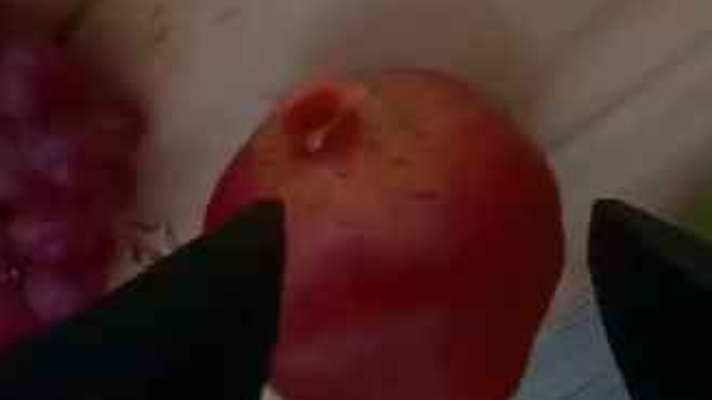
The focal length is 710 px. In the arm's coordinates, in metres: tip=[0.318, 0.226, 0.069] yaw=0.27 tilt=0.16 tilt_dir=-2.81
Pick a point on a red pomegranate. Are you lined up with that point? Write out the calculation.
Red pomegranate: pixel (393, 240)
Spot straight below the gripper: (456, 206)
Offset right in the picture ~ -0.010 m
Offset up in the picture ~ -0.005 m
Picture right, in the arm's axes = (cos(yaw), sin(yaw)) = (cos(0.27), sin(0.27)) = (0.964, 0.267)
Picture up, in the arm's axes = (-sin(yaw), cos(yaw)) = (-0.267, 0.964)
Move = offset right * picture right + offset up * picture up = -0.010 * (0.964, 0.267) + (-0.005) * (-0.267, 0.964) = (-0.008, -0.007) m
Target = tip + move = (0.318, 0.226) + (-0.008, -0.007) = (0.310, 0.219) m
Distance to move = sqrt((-0.008)**2 + (-0.007)**2) = 0.011 m
Lined up (within 0.02 m)? 0.011 < 0.02, so yes
